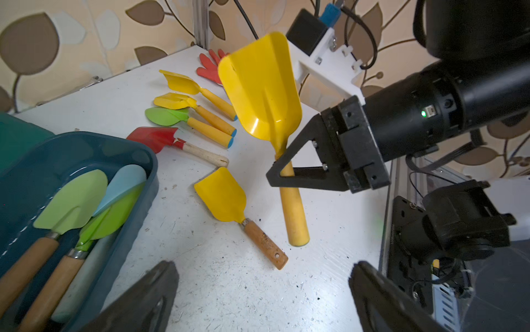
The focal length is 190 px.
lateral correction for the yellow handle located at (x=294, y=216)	right
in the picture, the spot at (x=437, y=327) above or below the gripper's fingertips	below
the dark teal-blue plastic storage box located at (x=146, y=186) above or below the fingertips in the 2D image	above
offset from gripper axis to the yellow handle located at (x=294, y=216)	0.032 metres right, 0.045 metres down
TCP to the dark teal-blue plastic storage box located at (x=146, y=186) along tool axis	0.153 metres
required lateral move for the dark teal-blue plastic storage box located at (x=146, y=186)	left
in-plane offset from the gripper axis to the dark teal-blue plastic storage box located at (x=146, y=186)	0.162 metres left, 0.052 metres down
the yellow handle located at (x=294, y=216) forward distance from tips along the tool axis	0.089 metres
